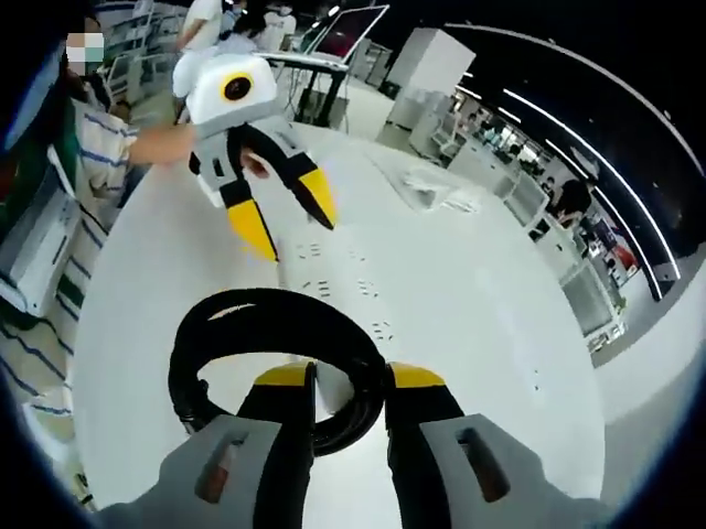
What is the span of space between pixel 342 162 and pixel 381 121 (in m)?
1.79

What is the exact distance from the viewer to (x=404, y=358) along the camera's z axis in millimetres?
226

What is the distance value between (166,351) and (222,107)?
0.20 metres

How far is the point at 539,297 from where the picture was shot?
465 millimetres

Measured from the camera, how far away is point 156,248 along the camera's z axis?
179mm

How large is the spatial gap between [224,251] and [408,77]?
182.30 inches

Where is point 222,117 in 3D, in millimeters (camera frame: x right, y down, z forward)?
(-103, -117, 139)

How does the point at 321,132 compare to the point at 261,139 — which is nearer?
the point at 261,139

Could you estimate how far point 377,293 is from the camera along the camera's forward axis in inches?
10.37

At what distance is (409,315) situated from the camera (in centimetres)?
27.2

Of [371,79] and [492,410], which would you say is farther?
[371,79]

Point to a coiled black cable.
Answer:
(270,331)

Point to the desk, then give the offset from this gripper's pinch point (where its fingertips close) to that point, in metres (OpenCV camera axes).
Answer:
[463,297], offset (0.165, -0.003, 0.205)

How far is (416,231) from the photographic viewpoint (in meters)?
0.39

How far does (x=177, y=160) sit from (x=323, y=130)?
40.3 cm

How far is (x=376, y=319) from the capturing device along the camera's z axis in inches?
8.99

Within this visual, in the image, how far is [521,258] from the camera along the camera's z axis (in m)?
0.55

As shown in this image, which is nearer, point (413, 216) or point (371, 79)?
point (413, 216)

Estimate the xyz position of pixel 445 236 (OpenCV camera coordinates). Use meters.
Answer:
(0.179, -0.052, 0.418)
